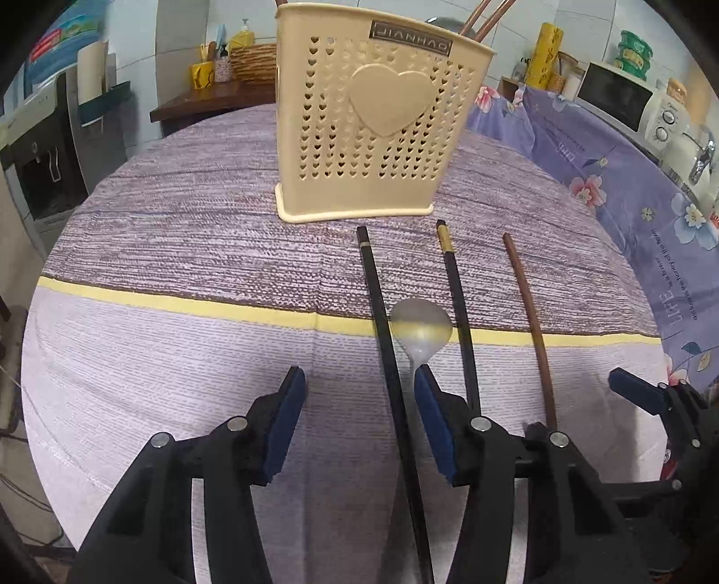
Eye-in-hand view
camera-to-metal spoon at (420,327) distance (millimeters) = 151
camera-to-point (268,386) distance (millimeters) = 122
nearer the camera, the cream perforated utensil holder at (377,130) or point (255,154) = cream perforated utensil holder at (377,130)
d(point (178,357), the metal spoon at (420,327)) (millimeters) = 134
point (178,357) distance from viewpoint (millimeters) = 120
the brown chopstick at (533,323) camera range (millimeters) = 170
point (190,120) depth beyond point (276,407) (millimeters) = 459
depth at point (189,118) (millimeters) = 537
